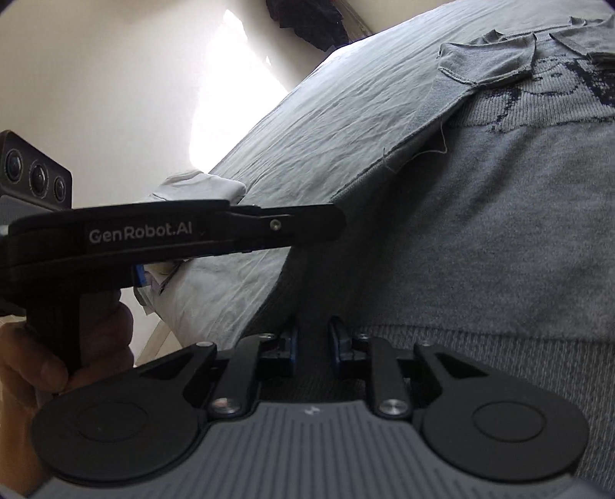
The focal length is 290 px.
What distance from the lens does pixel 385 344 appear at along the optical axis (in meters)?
0.090

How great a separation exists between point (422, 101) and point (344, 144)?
113 millimetres

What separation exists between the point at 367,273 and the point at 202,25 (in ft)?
7.799

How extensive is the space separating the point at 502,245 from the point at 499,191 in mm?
42

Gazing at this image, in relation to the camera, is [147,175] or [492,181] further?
[147,175]

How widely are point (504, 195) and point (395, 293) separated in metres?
0.086

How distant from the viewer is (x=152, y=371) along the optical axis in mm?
68

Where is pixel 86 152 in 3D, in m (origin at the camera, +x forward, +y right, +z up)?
(1.158, -1.251, 0.575)

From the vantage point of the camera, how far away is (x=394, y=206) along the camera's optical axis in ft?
0.616

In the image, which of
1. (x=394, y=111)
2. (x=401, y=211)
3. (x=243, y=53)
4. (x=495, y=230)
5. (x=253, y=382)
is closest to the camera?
(x=253, y=382)

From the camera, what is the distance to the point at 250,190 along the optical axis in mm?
489

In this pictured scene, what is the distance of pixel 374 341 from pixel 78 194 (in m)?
1.689

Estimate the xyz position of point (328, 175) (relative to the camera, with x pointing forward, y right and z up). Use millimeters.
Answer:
(307, 21, 87)

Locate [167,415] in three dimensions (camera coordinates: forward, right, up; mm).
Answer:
(49, -31, -35)

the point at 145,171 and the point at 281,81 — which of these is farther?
the point at 281,81

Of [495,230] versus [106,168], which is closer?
[495,230]

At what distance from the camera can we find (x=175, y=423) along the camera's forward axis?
0.156 ft

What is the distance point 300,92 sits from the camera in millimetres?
1129

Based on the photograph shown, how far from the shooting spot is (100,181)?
1.226m

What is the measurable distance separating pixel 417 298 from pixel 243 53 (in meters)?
2.349

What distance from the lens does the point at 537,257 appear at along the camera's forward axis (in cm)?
9.8

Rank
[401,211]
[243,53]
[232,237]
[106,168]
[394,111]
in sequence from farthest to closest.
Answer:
[243,53], [106,168], [394,111], [401,211], [232,237]

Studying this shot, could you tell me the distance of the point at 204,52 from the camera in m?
1.578
